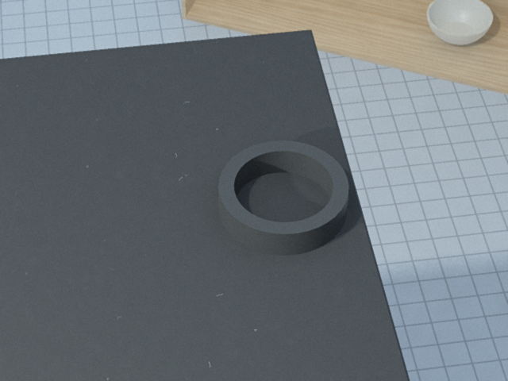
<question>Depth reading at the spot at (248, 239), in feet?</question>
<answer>3.4 ft</answer>
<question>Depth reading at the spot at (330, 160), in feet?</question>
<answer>3.6 ft</answer>
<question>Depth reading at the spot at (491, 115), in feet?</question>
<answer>7.1 ft</answer>
